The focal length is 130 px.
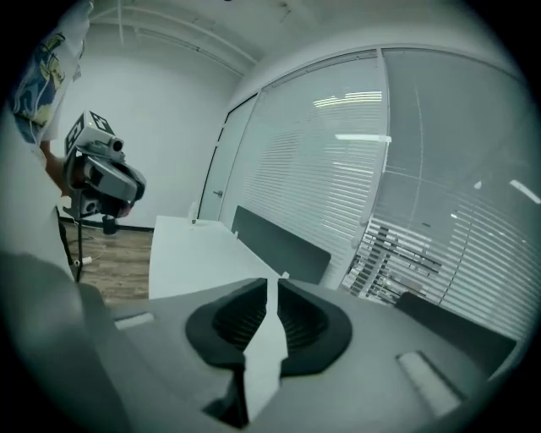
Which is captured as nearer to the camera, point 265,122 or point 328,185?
point 328,185

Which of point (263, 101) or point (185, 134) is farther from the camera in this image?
point (185, 134)

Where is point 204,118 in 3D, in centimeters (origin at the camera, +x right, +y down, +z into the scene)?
(-110.5, -158.6, 167.5)

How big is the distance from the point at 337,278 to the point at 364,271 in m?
0.115

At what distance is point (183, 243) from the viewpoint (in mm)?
642

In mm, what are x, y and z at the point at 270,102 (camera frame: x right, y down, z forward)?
(-2, -1103, 1020)

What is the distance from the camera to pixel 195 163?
1793 mm

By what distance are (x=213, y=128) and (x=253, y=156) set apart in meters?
1.446

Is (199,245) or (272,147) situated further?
(272,147)

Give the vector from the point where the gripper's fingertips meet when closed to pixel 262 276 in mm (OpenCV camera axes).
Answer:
(-36, 256, 498)

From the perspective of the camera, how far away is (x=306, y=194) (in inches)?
25.88

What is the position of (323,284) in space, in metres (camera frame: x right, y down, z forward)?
(0.234, 0.314, 0.508)

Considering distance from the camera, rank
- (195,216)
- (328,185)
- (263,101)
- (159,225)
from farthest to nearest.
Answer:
(263,101)
(195,216)
(159,225)
(328,185)

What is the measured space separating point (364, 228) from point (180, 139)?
2419mm

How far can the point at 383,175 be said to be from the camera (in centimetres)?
40.9

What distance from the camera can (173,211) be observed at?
5.713 ft

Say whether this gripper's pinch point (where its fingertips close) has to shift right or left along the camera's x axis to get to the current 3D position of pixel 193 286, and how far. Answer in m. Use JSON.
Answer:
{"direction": "left", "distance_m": 0.281}

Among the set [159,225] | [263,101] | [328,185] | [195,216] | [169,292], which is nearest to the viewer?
[169,292]

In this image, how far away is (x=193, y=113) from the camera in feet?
5.084

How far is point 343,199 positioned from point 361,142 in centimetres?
29.0

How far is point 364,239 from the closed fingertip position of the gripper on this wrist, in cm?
50.2

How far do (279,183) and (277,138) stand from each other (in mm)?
378

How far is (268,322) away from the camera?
1.165 feet

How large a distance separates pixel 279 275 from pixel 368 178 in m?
0.629

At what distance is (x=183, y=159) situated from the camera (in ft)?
5.481

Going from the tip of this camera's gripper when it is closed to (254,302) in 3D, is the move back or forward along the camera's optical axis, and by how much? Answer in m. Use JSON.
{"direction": "back", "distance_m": 0.022}

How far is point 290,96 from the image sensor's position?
0.843 metres
